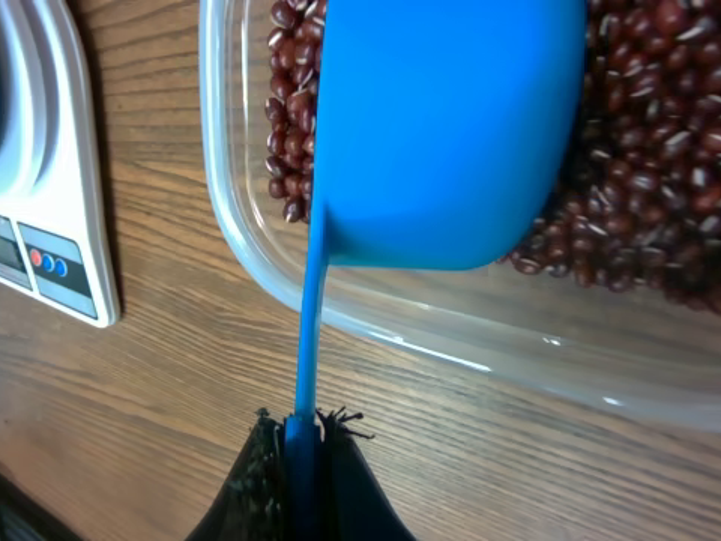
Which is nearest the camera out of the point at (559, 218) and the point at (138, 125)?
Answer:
the point at (559, 218)
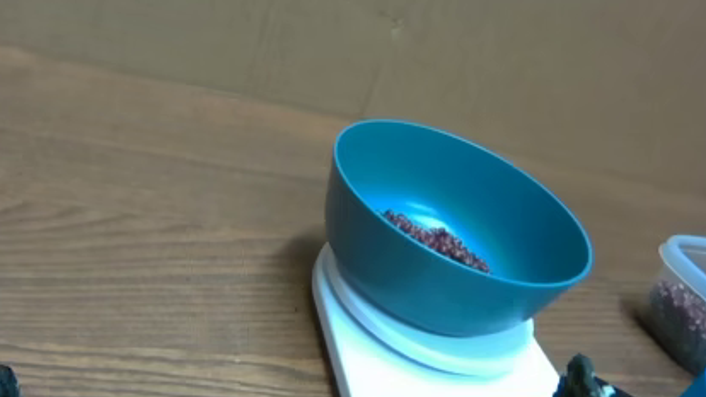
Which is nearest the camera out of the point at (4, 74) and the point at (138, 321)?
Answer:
the point at (138, 321)
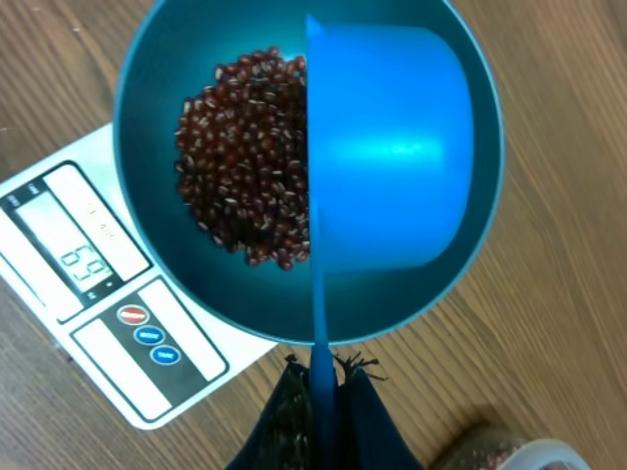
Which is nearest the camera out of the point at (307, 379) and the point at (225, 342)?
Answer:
the point at (307, 379)
